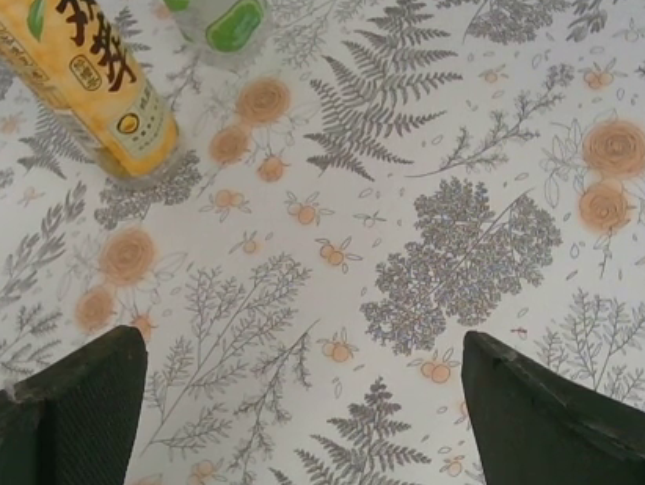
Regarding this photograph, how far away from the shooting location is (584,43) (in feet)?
1.385

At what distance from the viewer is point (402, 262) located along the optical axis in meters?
0.386

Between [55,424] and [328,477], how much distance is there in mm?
274

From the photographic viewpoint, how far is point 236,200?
423 millimetres

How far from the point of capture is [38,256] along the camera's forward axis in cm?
43.3

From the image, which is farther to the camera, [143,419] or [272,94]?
[272,94]

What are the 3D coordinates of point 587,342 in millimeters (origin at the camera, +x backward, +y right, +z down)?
(-350, 149, 57)

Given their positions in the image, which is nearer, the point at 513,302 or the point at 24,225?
the point at 513,302

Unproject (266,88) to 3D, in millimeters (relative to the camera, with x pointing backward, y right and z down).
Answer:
(-453, -42, -112)

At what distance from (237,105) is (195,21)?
65 millimetres

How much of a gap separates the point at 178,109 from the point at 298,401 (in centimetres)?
23.7

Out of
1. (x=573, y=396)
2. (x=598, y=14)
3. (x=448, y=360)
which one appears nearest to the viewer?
(x=573, y=396)

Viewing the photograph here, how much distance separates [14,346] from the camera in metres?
0.410

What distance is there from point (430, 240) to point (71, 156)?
276 millimetres

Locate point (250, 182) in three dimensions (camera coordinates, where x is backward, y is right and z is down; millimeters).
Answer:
(-426, -50, -41)

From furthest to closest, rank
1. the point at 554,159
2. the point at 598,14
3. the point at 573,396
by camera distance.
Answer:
the point at 598,14
the point at 554,159
the point at 573,396

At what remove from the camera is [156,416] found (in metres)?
0.375

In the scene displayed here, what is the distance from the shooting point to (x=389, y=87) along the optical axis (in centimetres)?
43.5

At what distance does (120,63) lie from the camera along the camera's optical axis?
354mm

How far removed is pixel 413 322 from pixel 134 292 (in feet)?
0.612

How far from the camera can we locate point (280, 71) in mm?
456

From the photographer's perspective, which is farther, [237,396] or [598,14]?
[598,14]

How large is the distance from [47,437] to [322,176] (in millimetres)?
335
